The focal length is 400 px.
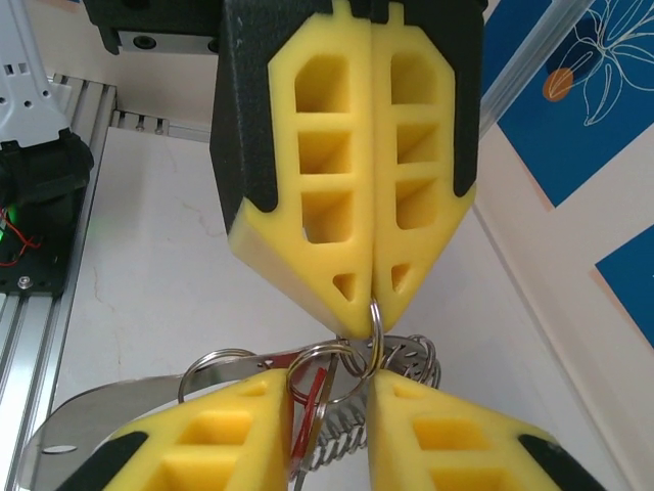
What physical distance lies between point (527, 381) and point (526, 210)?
1.096ft

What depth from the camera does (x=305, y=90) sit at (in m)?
0.08

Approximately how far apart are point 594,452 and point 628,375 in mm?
124

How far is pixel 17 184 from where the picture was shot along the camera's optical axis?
0.38 m

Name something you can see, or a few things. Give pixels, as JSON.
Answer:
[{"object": "keyring", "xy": [342, 435]}]

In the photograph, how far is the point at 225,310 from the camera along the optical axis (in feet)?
1.65

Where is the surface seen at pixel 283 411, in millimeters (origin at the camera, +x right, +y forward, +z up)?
(-8, 74, -31)

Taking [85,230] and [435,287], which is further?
[435,287]

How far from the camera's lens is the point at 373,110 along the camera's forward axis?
0.250 ft

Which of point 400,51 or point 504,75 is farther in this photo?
point 504,75

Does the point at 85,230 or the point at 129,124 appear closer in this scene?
the point at 85,230

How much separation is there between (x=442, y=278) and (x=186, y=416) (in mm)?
661

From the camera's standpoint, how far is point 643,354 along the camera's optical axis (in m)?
0.58

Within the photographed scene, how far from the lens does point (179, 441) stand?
63 millimetres

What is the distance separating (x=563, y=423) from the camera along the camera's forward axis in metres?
0.59

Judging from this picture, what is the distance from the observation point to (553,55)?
0.75 meters

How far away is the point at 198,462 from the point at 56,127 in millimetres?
426

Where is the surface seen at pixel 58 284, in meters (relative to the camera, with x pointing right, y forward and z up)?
(-0.295, 0.441, -0.043)
